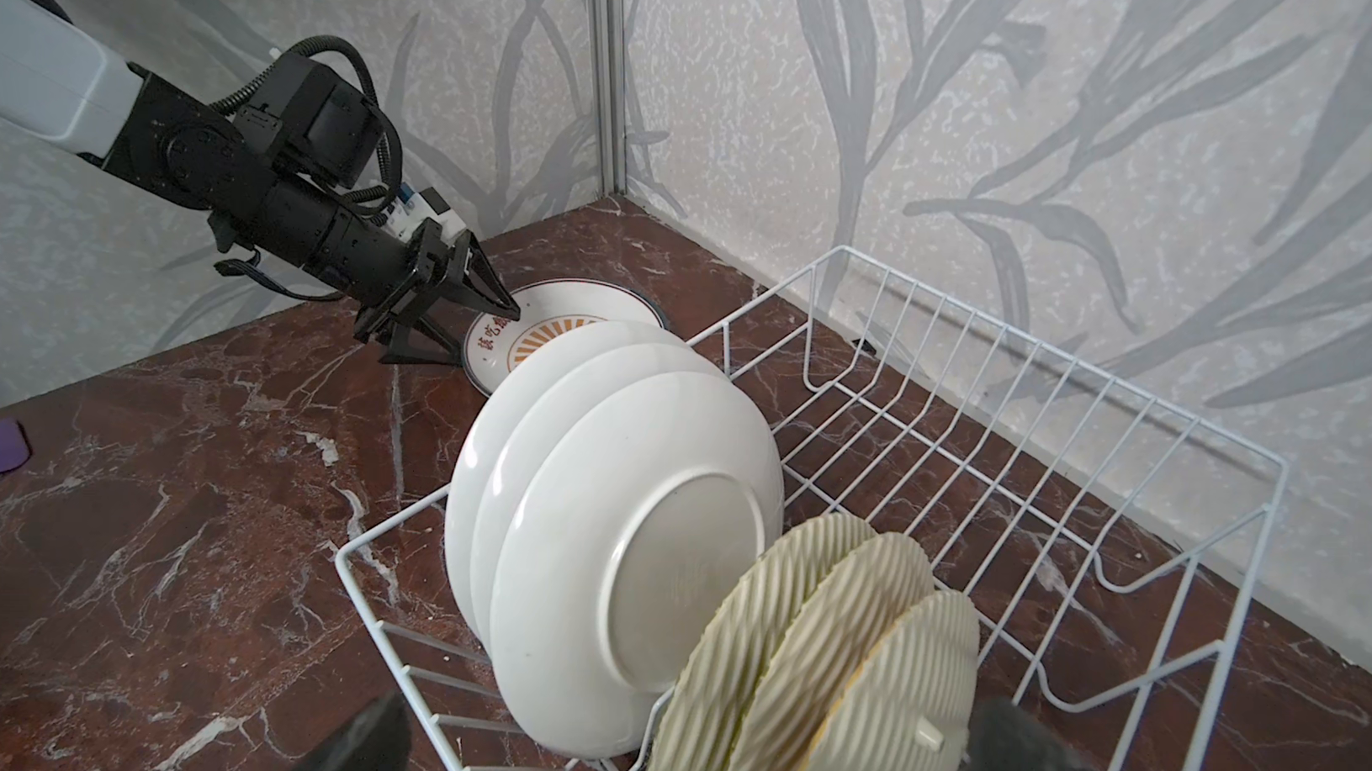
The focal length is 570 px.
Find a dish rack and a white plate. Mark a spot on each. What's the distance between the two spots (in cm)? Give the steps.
Dish rack: at (945, 427), depth ≈ 52.6 cm
White plate: at (558, 304), depth ≈ 60.0 cm
Gap across the image ≈ 39.3 cm
Depth gap = 60.0 - 52.6 = 7.4 cm
Total distance = √(gap across the image² + depth gap²) = √(39.3² + 7.4²) = 40.0 cm
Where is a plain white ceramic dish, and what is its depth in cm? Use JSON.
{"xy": [648, 514], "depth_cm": 26.8}
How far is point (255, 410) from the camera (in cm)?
50.7
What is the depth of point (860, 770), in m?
0.197
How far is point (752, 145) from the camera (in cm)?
66.1
